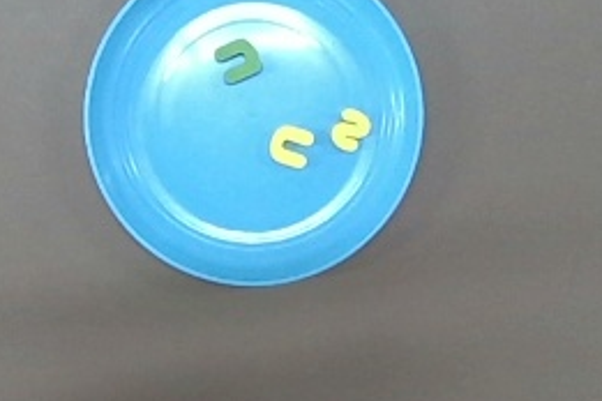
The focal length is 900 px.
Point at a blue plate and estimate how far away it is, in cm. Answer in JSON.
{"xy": [257, 91], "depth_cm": 53.4}
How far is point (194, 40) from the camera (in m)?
0.529
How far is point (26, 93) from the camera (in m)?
0.543
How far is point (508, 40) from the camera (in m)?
0.535
